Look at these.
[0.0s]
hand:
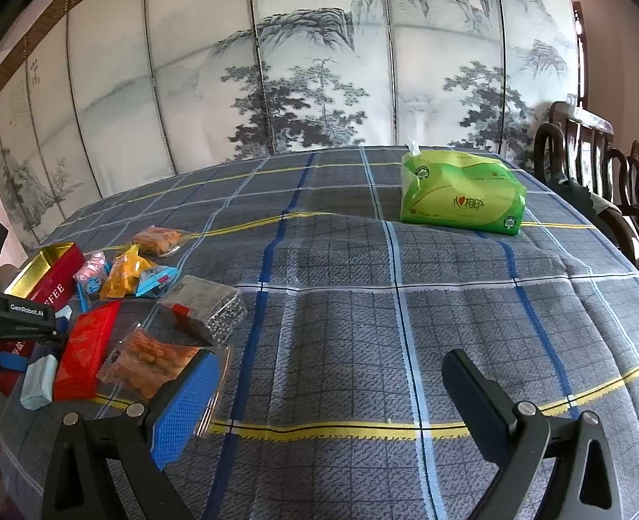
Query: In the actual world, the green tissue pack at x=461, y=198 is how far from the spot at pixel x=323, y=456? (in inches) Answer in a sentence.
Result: I'd say 9.6 inches.
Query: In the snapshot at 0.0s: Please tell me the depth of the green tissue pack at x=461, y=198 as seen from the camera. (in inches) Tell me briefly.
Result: Maybe 9.2 inches.
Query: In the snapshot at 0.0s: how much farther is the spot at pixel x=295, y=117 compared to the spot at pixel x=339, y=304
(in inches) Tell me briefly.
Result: by 29.1 inches
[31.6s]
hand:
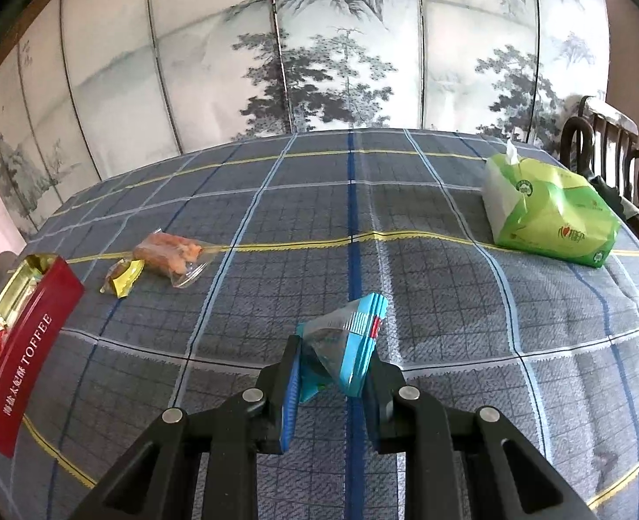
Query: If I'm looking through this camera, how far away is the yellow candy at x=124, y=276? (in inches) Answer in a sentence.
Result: The depth is 7.5 inches.
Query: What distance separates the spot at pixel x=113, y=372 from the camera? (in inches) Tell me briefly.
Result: Maybe 5.6 inches.
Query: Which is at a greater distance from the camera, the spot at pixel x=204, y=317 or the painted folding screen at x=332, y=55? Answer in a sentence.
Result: The painted folding screen at x=332, y=55 is further away.
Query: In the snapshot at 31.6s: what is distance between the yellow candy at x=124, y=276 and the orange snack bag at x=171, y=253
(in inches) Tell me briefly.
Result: approx 2.0 inches
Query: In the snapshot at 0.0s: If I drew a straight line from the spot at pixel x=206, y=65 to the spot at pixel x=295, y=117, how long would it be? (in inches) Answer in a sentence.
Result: It's about 17.2 inches.
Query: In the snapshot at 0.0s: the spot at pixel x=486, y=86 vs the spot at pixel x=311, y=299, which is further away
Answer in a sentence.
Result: The spot at pixel x=486, y=86 is more distant.
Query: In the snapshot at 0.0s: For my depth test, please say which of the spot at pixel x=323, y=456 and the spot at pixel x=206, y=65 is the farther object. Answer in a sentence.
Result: The spot at pixel x=206, y=65 is the farther one.
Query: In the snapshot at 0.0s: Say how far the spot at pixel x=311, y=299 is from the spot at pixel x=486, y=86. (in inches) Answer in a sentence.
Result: It comes to 46.8 inches.
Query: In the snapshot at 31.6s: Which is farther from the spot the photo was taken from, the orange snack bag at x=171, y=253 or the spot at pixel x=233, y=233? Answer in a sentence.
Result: The spot at pixel x=233, y=233 is deeper.
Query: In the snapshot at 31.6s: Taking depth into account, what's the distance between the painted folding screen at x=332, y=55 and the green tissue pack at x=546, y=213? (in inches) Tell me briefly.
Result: Somewhere around 34.0 inches.
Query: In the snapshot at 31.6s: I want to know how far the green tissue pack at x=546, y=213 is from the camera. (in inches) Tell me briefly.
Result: Estimated at 6.2 inches.
